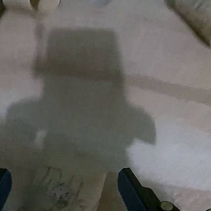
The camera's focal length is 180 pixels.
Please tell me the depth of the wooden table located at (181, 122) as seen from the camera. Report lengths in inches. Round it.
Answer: Estimated at 7 inches.
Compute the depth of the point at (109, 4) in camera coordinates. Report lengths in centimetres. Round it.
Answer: About 25 centimetres from the camera.
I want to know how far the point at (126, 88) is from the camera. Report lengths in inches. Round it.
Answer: 8 inches from the camera.
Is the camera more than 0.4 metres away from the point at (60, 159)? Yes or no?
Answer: No.
